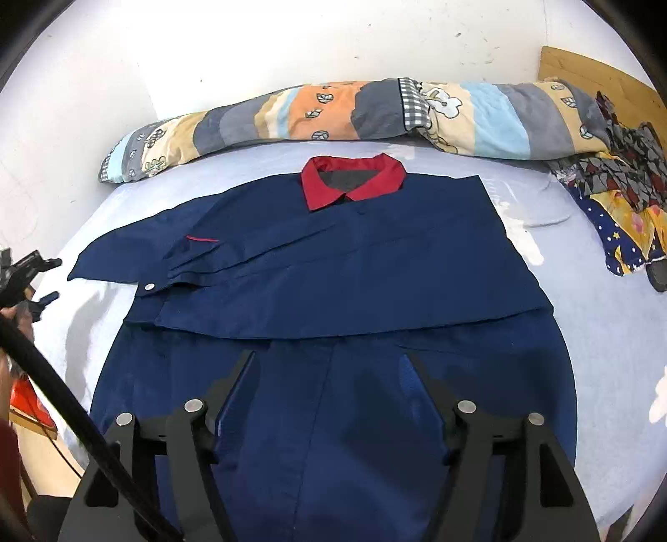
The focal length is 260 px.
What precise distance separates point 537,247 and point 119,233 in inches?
34.07

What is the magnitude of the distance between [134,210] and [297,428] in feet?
2.420

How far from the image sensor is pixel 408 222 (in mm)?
315

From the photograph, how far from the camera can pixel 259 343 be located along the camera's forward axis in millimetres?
249

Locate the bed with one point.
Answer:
[605, 334]

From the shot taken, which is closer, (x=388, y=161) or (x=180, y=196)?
(x=388, y=161)

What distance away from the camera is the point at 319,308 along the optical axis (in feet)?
0.847

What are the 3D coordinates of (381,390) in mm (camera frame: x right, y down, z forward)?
(43, 87, 203)

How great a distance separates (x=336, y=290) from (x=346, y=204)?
0.158 m

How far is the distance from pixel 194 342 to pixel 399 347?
0.717ft

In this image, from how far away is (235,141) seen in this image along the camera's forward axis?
60.5cm

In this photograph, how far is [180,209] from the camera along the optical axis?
47.7cm

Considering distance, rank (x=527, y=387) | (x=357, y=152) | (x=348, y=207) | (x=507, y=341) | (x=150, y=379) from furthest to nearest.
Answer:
(x=357, y=152)
(x=348, y=207)
(x=150, y=379)
(x=507, y=341)
(x=527, y=387)

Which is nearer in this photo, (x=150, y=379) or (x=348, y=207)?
(x=150, y=379)

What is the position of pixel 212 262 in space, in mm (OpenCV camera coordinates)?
(-153, -34, 311)

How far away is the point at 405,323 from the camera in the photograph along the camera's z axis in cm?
23.4

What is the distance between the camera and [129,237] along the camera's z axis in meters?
0.456

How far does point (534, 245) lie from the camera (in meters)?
0.282
